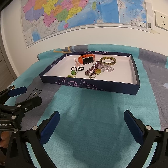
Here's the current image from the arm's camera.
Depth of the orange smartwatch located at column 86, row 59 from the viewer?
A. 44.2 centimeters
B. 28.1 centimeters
B.

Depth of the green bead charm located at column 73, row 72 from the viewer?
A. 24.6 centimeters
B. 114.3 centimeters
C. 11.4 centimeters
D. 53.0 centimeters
A.

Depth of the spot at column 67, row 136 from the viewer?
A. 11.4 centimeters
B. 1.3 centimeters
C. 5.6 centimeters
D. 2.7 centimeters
A.

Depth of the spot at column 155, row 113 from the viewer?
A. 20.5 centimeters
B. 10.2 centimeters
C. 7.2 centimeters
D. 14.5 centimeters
B.

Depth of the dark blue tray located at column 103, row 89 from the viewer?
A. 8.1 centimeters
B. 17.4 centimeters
B.

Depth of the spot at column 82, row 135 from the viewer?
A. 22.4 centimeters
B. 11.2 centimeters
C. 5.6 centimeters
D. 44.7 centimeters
B.

